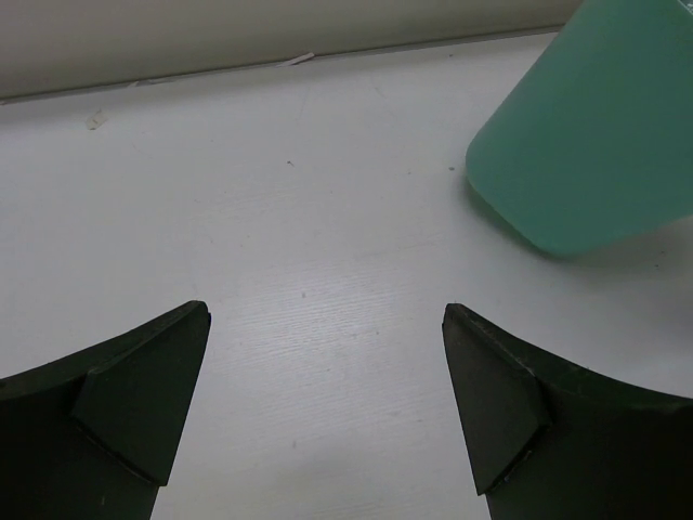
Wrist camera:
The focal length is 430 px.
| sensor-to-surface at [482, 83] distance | 0.597 m |
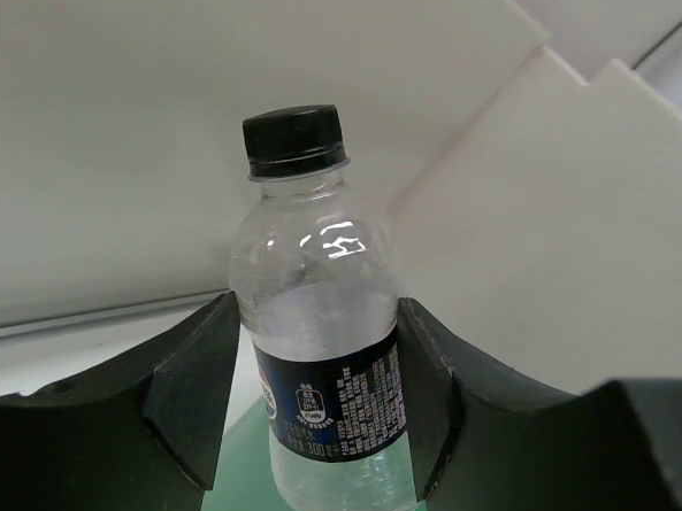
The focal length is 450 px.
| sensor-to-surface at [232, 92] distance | 0.392 m |
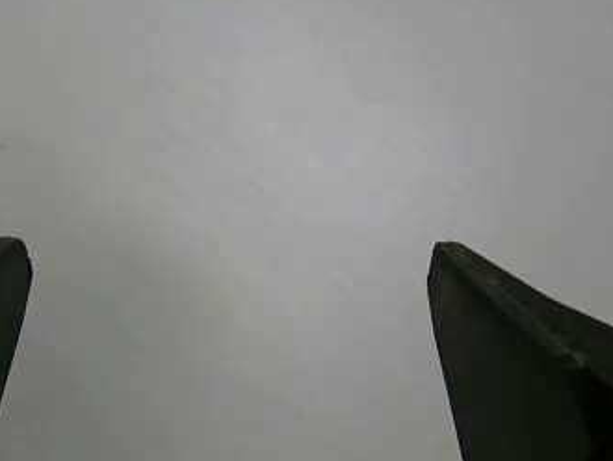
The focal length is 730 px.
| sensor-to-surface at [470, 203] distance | 0.444 m |
